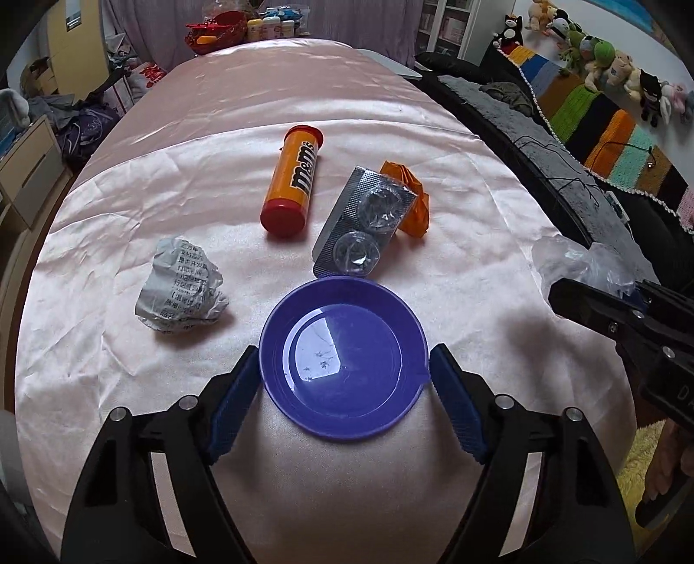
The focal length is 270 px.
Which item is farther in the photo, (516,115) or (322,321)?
(516,115)

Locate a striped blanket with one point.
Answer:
(607, 130)

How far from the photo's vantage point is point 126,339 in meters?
0.115

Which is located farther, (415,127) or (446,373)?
(415,127)

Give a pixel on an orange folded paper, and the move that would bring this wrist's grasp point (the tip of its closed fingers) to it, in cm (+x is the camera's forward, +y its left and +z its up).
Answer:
(417, 218), offset (2.8, -4.3, 7.3)

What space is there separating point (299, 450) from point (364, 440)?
30 millimetres

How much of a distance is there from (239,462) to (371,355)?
8.4 centimetres

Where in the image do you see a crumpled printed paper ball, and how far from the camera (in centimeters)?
(182, 284), 10.5 centimeters

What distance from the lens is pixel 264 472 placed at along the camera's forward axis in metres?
0.094

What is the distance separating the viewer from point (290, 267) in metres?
0.152

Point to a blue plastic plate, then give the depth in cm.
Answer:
(343, 358), 12.5 cm

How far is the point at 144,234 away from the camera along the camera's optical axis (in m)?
0.155

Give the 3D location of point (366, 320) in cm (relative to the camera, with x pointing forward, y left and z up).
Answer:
(13.5, -0.9, -2.1)

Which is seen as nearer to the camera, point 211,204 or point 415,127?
point 211,204

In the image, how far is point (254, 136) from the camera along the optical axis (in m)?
0.222

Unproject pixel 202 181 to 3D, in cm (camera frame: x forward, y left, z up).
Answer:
(18.7, 12.0, 8.1)

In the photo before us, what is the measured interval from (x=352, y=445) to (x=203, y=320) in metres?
0.095

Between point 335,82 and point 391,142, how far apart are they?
20.1 centimetres

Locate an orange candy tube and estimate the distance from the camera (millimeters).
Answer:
(295, 180), 155 millimeters

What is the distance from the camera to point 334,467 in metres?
0.100

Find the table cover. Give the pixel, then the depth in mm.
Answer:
(477, 226), 186 mm

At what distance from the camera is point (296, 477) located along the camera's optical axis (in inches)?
3.75

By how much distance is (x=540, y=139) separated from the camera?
0.800 metres
